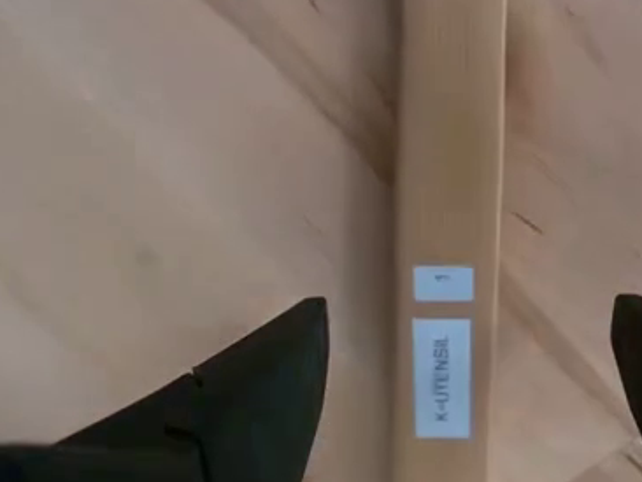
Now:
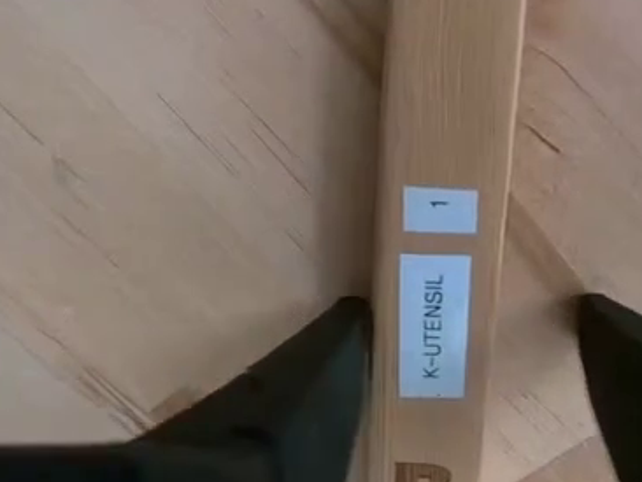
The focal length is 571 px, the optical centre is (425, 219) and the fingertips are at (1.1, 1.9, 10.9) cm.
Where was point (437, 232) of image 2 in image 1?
[442, 300]
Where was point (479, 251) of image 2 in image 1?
[477, 315]
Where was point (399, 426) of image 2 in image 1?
[416, 463]
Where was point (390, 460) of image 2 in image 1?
out of view
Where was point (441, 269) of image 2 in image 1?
[446, 330]
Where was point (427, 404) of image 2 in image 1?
[439, 442]
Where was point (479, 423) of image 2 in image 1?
[484, 459]
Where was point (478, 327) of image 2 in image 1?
[479, 377]
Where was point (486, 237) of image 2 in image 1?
[482, 303]
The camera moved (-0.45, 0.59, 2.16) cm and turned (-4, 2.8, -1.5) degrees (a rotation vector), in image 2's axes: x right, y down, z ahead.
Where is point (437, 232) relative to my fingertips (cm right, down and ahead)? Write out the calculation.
Same point in image 1: (442, 300)
Lens distortion: small
Corrected for the turn = (442, 300) rotated by (4, -2.8, 1.5) degrees = (412, 260)
Disparity in y = 260 - 232 = 28 px
Pixels from centre = 260 - 219 = 41 px
Depth = (focal length × move down - pixels from centre × move ahead) / disparity = (571 × 0.59 - 41 × 2.16) / 28 = (336.89 - 88.56) / 28 = 248.33 / 28 = 8.9 cm
Right of the camera = (x - centre x) × depth / focal length = (437 - 425) × 8.9 / 571 = 0.2 cm
Down from the camera = (y - centre y) × depth / focal length = (232 - 219) × 8.9 / 571 = 0.2 cm
From the fingertips = (right, down, depth) - fingertips = (0.2, 0.2, 8.9) - (1.1, 1.9, 10.9) = (-0.9, -1.7, -2.0) cm
If I closed now, would that point be between the fingertips? no
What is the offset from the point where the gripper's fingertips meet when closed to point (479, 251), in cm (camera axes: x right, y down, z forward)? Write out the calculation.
Same point in image 1: (477, 315)
Lens distortion: small
Corrected for the turn = (477, 315) rotated by (4, -2.8, 1.5) degrees = (447, 275)
Disparity in x = 447 - 479 = -32 px
Pixels from centre = 447 - 425 = 22 px
Depth = (focal length × move right - pixels from centre × move ahead) / disparity = (571 × (-0.45) - 22 × 2.16) / (-32) = (-256.95 - 47.52) / (-32) = -304.47 / (-32) = 9.5 cm
Right of the camera = (x - centre x) × depth / focal length = (479 - 425) × 9.5 / 571 = 0.9 cm
Down from the camera = (y - centre y) × depth / focal length = (251 - 219) × 9.5 / 571 = 0.5 cm
From the fingertips = (right, down, depth) - fingertips = (0.9, 0.5, 9.5) - (1.1, 1.9, 10.9) = (-0.2, -1.4, -1.4) cm
If I closed now, would that point be between the fingertips? maybe
